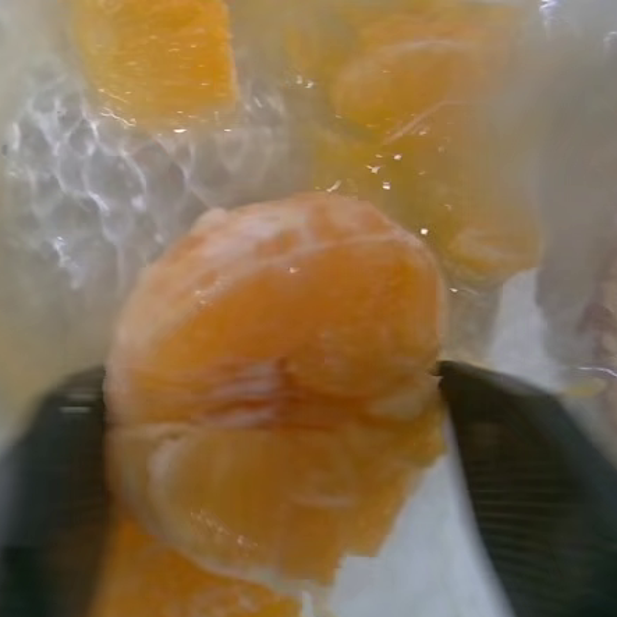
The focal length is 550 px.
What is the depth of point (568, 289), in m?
0.118
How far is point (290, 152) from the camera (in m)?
0.110
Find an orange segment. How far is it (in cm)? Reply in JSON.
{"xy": [156, 56], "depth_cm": 10.1}
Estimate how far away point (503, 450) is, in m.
0.081
